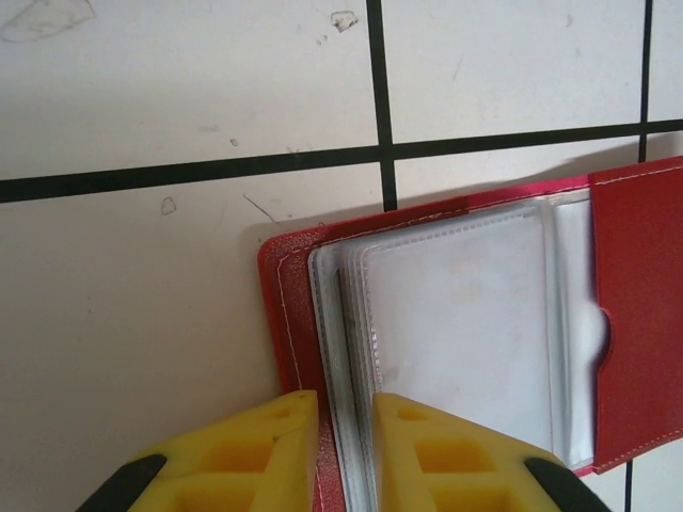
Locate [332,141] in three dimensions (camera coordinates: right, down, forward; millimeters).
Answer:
(-2, -27, 98)

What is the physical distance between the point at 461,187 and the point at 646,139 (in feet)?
0.261

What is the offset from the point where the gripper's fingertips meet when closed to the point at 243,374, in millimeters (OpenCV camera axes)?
(-24, -7, 4)

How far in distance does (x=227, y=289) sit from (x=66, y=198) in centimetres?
3.5

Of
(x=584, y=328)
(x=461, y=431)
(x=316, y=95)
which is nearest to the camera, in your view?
(x=461, y=431)

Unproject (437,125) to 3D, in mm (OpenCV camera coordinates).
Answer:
(25, -34, 108)

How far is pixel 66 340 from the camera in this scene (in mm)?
82

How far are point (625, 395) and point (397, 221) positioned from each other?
0.108 m

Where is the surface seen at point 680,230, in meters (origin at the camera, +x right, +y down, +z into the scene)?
(0.115, -0.009, 0.141)

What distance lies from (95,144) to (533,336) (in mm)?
119

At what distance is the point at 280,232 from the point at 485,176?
0.197 feet

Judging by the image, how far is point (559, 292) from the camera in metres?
0.126

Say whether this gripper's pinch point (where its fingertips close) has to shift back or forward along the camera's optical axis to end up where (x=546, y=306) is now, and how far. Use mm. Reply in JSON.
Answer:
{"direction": "forward", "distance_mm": 30}

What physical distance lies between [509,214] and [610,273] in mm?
52

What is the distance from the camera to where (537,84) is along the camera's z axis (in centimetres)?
12.0

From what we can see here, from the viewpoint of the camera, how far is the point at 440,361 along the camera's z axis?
4.19 inches

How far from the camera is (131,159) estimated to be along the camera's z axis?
8.2 centimetres

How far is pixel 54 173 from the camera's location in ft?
0.253

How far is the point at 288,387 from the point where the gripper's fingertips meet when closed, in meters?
0.015

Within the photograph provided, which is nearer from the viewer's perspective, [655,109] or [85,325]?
[85,325]

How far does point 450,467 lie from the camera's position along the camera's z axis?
0.235 ft

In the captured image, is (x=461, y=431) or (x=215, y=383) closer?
(x=461, y=431)

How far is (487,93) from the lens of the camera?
11.3 centimetres

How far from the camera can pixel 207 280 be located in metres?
0.091

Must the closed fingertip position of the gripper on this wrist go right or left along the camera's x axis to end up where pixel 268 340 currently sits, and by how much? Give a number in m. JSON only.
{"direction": "left", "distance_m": 0.018}

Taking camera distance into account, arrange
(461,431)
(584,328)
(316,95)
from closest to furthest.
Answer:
(461,431) < (316,95) < (584,328)

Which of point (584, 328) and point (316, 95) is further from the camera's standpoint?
point (584, 328)
